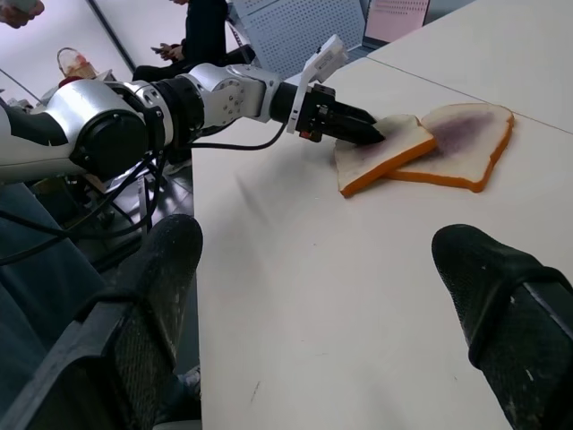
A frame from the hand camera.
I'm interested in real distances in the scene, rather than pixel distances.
range the point at (x=395, y=96) to the point at (x=435, y=89) ... 56 mm
the point at (x=153, y=388) z-depth ... 70 mm
the point at (x=516, y=182) to the point at (x=503, y=300) straight line ... 295 mm
the point at (x=516, y=182) depth ... 310 mm
